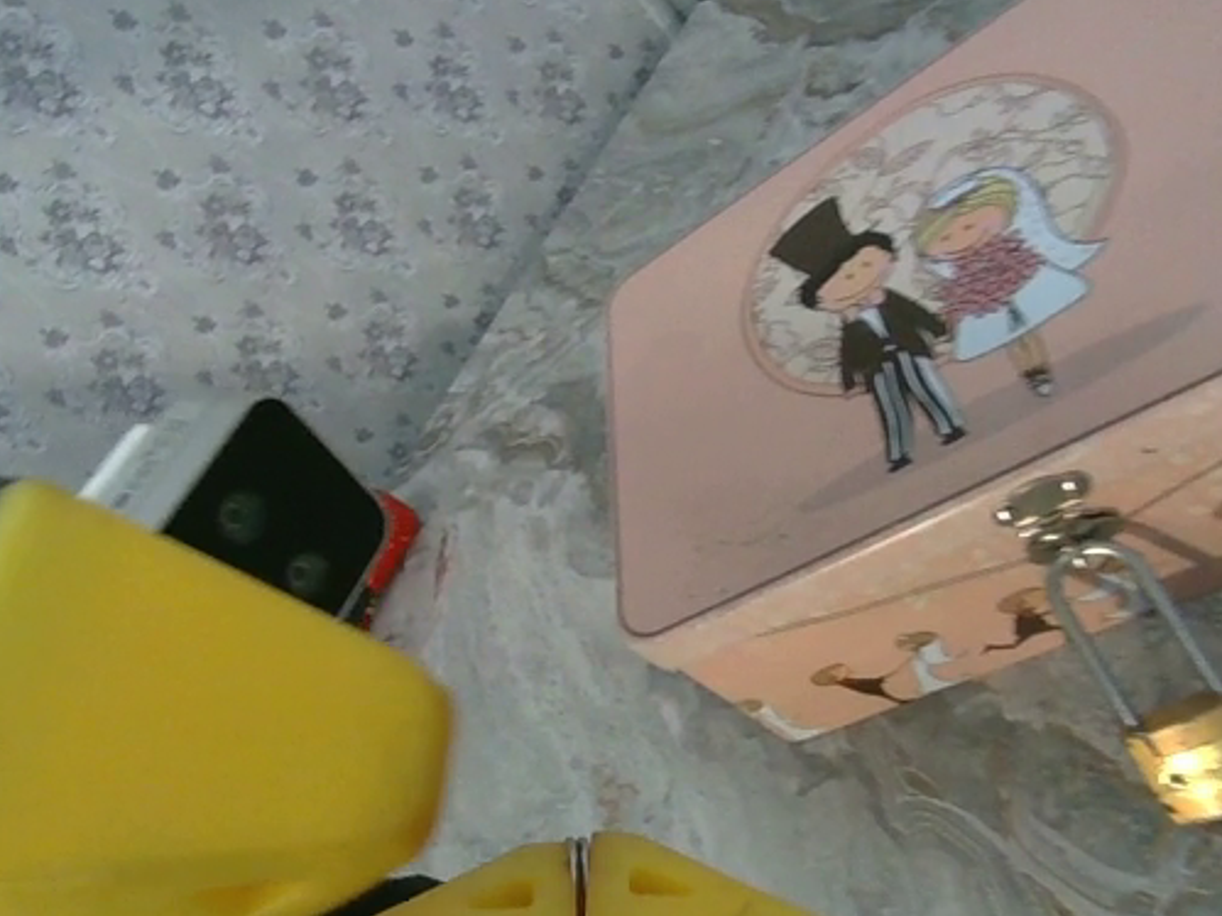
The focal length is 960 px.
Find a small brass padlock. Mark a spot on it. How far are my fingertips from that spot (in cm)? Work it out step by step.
Where the fingertips would meet: at (579, 892), depth ≈ 9.3 cm
Small brass padlock: at (1206, 750), depth ≈ 22.6 cm
Ahead = object depth - fingertip depth = 22.6 - 9.3 = 13.3 cm
Right of the fingertips ≈ 15.1 cm
Down from the fingertips ≈ 1.7 cm
Straight-line distance = sqrt(ahead^2 + right^2 + down^2) = sqrt(13.3^2 + 15.1^2 + 1.7^2) = 20.2 cm
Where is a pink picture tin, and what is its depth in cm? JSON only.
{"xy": [1068, 258], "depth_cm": 24.3}
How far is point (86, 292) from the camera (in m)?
0.56
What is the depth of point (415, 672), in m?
0.07
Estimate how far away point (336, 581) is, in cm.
18.1
